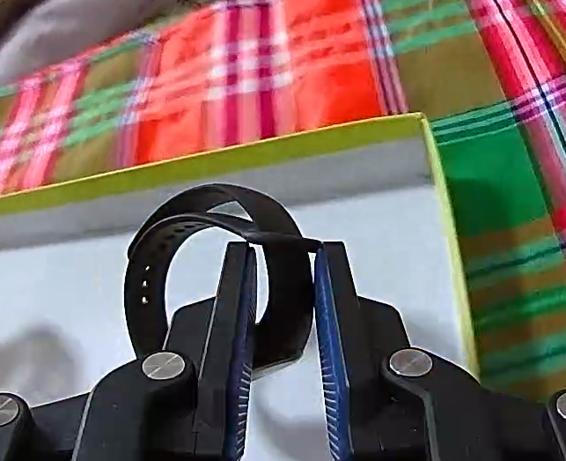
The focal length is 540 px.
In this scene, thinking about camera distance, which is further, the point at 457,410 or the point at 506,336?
the point at 506,336

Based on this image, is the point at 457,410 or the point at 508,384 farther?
the point at 508,384

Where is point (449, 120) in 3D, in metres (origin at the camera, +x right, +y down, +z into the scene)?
(0.069, -0.044, 0.214)

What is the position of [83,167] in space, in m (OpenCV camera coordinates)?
(-0.104, -0.030, 0.268)

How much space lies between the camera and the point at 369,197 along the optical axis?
0.20 metres

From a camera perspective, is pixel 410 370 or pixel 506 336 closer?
pixel 410 370

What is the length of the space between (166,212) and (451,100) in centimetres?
13.2

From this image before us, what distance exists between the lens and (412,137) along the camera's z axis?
0.18 metres

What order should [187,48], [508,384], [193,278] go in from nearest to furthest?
1. [508,384]
2. [193,278]
3. [187,48]

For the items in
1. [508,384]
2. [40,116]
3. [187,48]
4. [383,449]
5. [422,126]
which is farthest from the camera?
[40,116]

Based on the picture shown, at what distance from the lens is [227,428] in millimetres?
72

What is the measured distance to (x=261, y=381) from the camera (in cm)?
18.3

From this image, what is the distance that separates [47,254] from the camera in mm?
248

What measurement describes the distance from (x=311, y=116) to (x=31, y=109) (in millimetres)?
201

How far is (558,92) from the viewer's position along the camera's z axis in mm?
196

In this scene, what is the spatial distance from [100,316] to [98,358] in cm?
2.0

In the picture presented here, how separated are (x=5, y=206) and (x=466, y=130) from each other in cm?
21.3

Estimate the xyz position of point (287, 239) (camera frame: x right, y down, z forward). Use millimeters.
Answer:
(1, 2, 125)

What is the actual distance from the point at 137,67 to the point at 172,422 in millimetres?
271

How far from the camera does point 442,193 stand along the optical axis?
165 mm

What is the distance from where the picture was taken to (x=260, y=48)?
0.883ft

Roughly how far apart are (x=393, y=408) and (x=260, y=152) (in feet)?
0.45

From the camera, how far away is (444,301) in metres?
0.17
